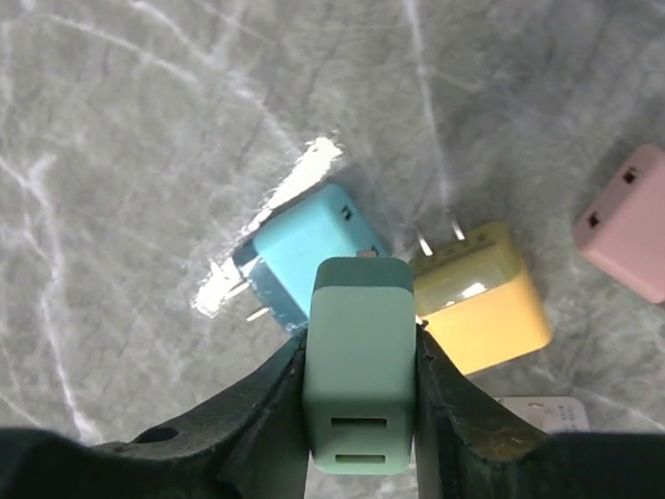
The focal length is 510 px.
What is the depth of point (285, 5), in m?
0.168
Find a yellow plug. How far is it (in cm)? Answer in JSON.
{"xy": [477, 298], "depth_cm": 17.9}
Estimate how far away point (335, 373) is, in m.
0.123
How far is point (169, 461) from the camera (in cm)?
5.5
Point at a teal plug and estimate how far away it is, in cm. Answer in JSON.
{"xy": [359, 391], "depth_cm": 12.1}
